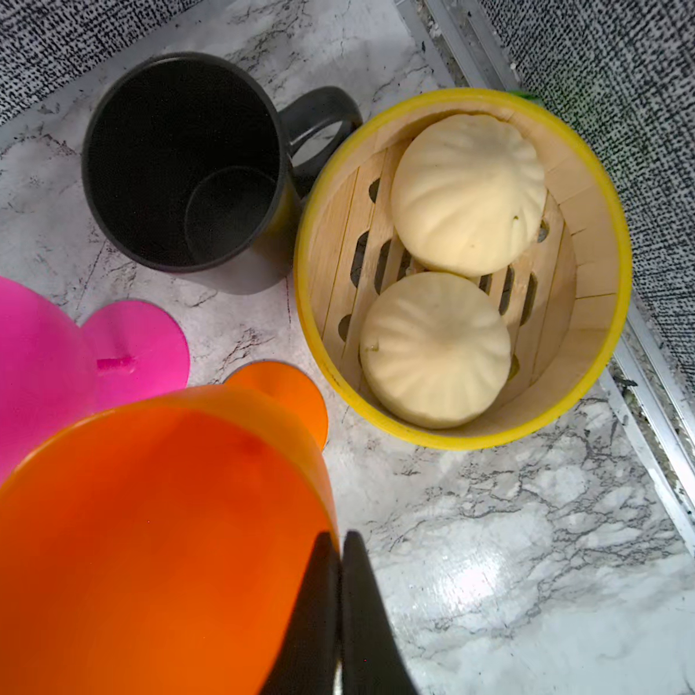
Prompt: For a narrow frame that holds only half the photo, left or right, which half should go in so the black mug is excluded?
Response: right

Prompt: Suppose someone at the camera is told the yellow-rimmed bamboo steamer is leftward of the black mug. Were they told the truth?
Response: no

